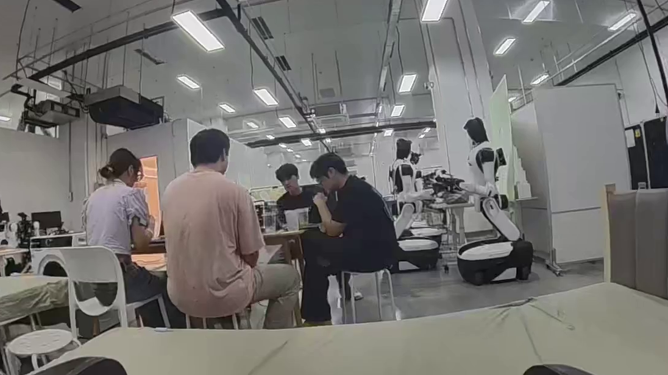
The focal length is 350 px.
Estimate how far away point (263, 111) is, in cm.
852.1
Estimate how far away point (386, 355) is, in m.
0.86
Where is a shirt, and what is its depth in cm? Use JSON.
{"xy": [211, 224], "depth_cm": 151.6}
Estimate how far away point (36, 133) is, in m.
5.58
